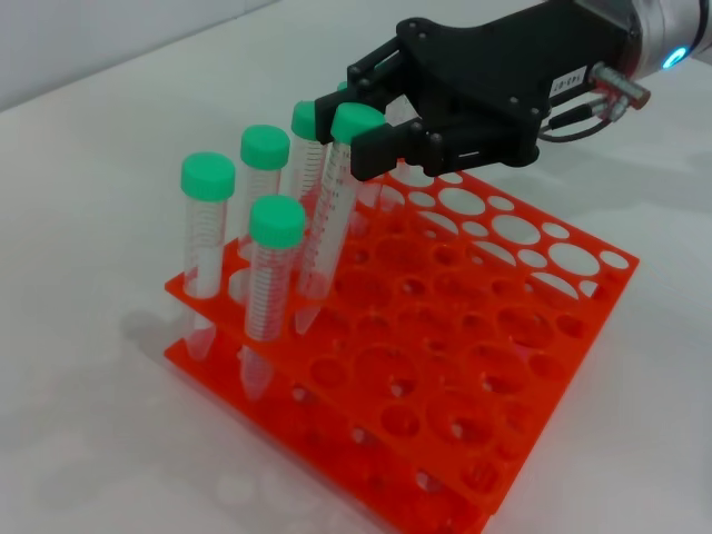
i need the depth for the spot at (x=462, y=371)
It's 11.7 in away.
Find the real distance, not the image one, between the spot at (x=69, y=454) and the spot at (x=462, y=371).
I'd say 6.6 in.
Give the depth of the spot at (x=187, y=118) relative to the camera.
Roughly 19.8 in from the viewpoint.
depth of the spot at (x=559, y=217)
Approximately 19.8 in.
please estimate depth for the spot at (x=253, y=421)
Roughly 11.9 in from the viewpoint.
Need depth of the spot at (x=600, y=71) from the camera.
Roughly 12.1 in.
